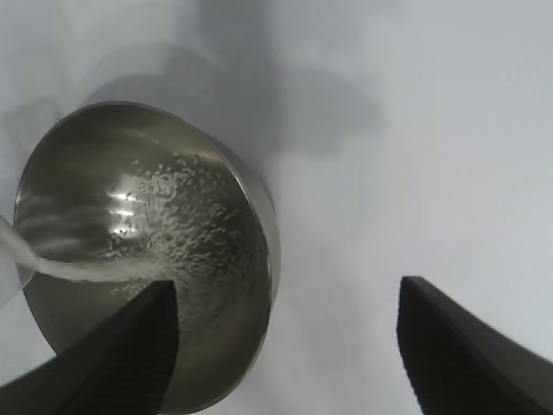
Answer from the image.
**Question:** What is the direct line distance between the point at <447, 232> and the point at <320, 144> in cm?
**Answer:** 10.5 cm

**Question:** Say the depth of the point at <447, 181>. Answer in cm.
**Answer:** 29.6 cm

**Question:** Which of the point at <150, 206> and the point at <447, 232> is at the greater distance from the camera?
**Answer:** the point at <150, 206>

